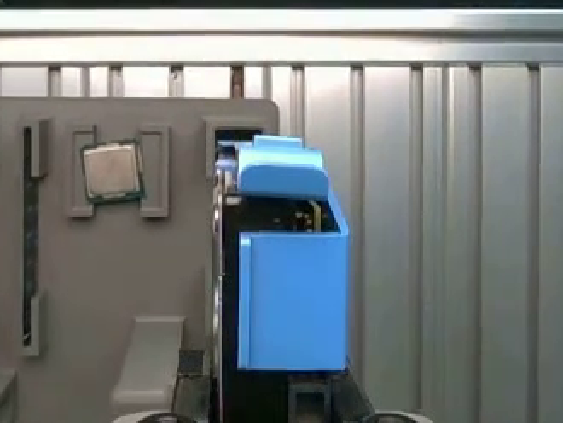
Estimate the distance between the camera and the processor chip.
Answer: around 42.3 cm
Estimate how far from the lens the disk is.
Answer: around 11.5 cm
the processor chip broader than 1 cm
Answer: yes
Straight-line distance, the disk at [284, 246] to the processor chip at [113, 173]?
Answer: around 31.9 cm
